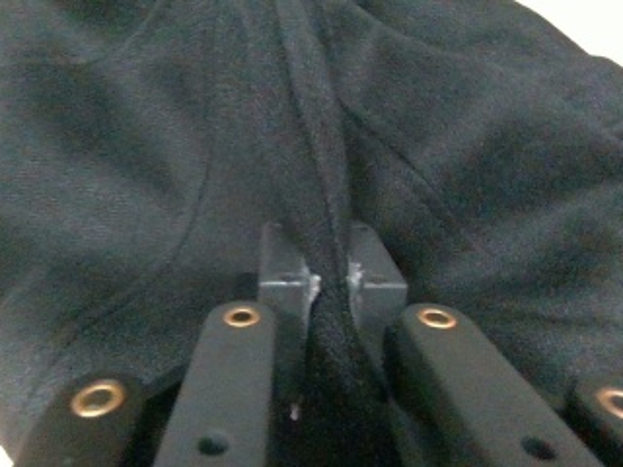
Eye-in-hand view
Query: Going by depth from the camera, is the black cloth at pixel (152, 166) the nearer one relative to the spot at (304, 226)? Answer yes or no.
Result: No
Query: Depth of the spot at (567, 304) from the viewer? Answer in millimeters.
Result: 127 mm, roughly.
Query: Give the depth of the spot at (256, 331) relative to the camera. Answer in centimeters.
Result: It's about 6.9 cm away.
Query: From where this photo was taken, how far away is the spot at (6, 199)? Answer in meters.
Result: The camera is 0.141 m from the spot at (6, 199).
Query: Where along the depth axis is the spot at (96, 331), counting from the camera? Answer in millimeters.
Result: Around 109 mm.
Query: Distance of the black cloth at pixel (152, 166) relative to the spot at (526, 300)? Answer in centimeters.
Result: Just about 13.6 cm.
